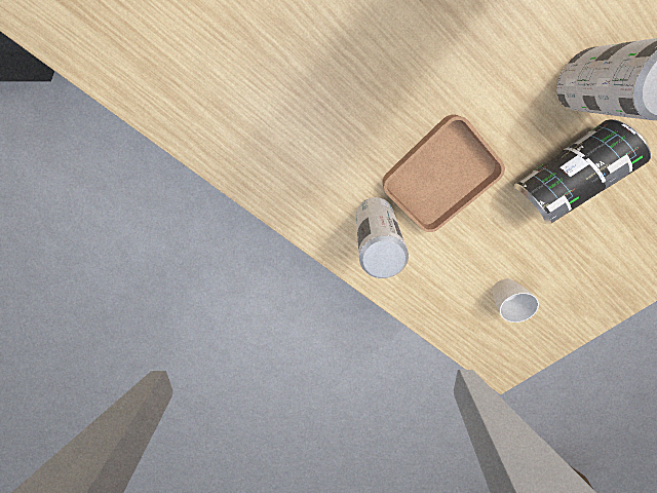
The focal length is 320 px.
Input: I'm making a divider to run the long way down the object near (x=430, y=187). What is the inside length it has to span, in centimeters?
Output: 12 cm.
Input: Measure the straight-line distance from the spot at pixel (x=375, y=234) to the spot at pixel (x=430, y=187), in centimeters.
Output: 15 cm.
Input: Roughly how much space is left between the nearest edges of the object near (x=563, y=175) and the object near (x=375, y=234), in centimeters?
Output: 15 cm.
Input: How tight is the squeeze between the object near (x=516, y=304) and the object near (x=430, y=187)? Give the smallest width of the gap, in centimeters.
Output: 14 cm.
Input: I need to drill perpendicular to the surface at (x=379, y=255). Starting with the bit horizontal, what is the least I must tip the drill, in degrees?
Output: 90 degrees.
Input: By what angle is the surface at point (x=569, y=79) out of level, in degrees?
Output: 90 degrees.
